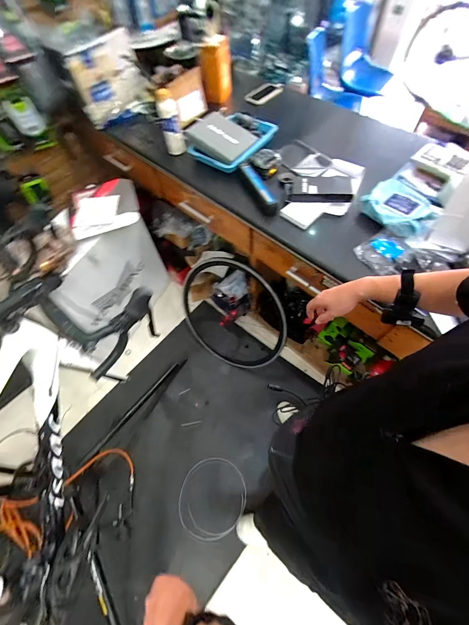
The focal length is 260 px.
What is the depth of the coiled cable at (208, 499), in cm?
123.7
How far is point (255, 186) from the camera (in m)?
0.891
